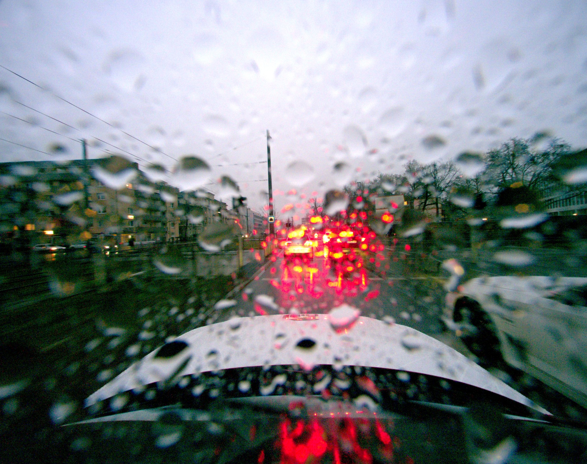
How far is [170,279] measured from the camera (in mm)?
6957

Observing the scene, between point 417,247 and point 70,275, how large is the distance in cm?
3503

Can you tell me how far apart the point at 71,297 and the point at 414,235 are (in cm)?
3486

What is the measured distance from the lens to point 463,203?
9.94 m

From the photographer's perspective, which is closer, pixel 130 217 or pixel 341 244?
pixel 341 244

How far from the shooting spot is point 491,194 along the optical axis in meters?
49.0

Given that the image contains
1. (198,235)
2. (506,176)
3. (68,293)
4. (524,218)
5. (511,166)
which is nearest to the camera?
(68,293)

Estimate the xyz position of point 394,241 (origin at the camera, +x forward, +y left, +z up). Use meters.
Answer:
(33.12, -14.60, -1.59)

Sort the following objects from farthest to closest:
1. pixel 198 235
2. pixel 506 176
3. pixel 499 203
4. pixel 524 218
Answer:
pixel 198 235 → pixel 506 176 → pixel 499 203 → pixel 524 218

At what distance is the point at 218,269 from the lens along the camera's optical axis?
23.6 feet

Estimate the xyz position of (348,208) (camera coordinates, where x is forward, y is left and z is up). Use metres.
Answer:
(11.30, -2.61, 1.14)

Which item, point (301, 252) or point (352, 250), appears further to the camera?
point (301, 252)

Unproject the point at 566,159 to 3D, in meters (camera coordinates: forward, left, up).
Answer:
(28.96, -35.49, 9.23)

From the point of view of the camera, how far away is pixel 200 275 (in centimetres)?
718

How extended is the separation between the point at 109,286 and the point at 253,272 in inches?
168

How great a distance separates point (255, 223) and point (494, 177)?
5334 centimetres

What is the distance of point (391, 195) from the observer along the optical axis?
49928 millimetres

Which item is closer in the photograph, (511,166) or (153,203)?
(511,166)

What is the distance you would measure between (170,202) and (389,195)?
5732 cm

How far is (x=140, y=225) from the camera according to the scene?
2016 inches

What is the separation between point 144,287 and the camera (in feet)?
20.2

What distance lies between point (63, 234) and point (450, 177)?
8233 centimetres

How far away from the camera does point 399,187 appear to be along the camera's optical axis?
6912 cm
